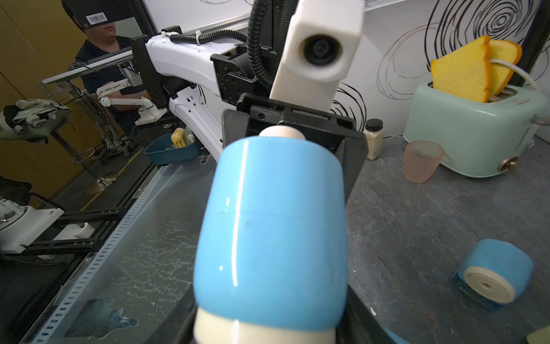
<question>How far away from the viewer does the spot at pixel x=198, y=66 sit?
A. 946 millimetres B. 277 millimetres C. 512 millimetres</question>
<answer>B</answer>
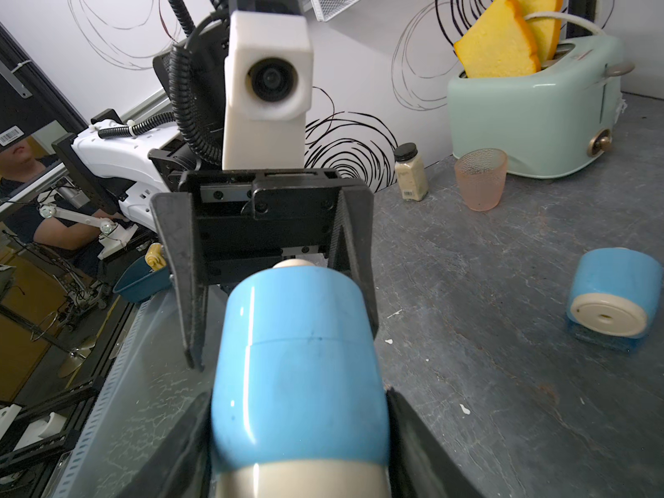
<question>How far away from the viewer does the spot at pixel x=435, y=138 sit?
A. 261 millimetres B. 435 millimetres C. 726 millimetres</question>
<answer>C</answer>
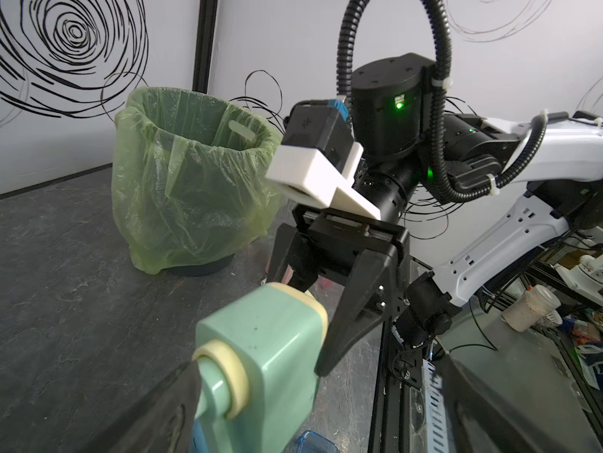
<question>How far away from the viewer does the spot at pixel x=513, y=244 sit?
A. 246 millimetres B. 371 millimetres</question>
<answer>B</answer>
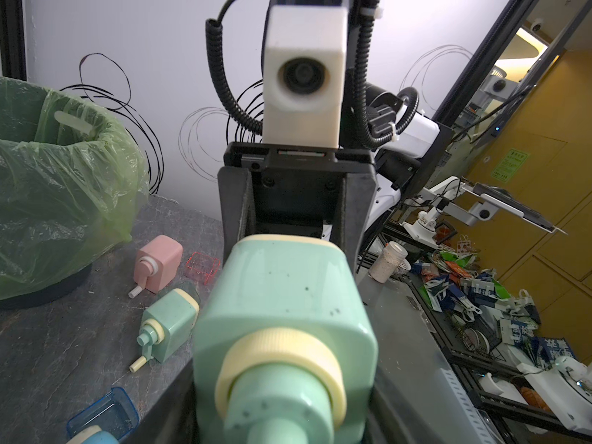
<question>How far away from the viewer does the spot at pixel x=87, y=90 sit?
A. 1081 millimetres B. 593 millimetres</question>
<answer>B</answer>
